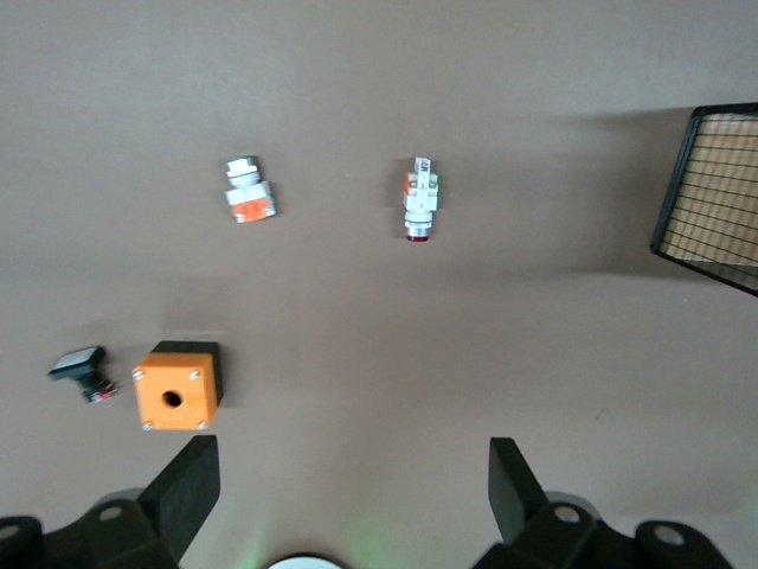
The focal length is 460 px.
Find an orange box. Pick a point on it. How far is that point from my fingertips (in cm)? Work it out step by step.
Where the fingertips would meet: pixel (354, 463), depth: about 16.4 cm
Orange box: pixel (177, 385), depth: about 48.7 cm
Ahead = object depth - fingertip depth = 48.7 - 16.4 = 32.3 cm
Right of the fingertips: about -20.9 cm
Down from the fingertips: about 4.0 cm
Distance = sqrt(ahead^2 + right^2 + down^2) = sqrt(32.3^2 + (-20.9)^2 + 4.0^2) = 38.7 cm
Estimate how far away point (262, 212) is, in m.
0.466
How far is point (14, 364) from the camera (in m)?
0.536
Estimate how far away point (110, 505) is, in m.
0.107
